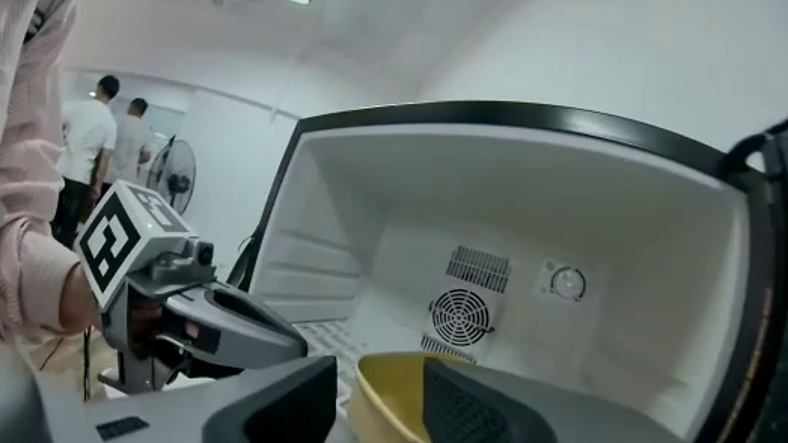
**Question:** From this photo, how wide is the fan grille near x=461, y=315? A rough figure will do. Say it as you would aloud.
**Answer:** Eight centimetres

